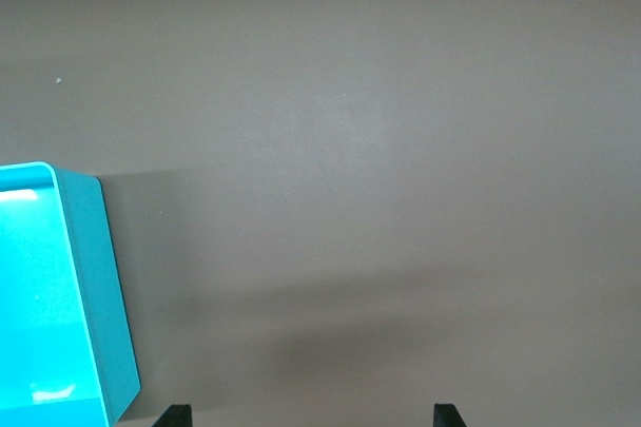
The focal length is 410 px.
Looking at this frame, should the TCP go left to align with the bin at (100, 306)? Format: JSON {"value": true}
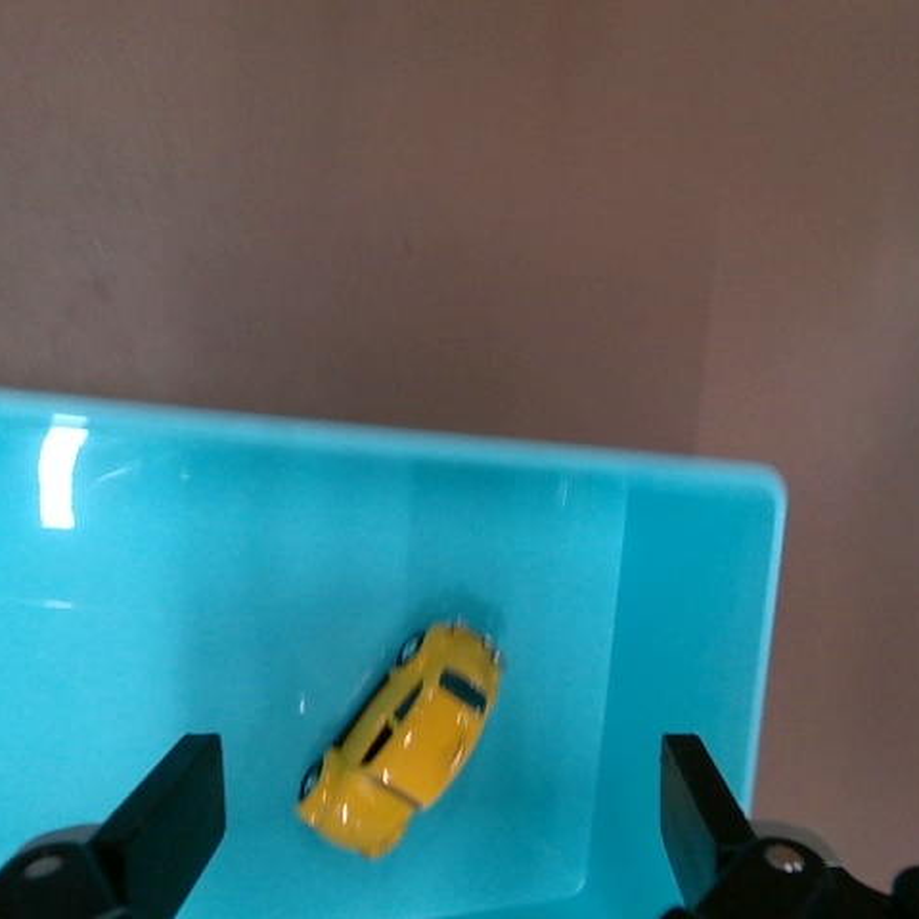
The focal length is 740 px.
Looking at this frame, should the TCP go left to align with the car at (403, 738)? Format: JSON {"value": true}
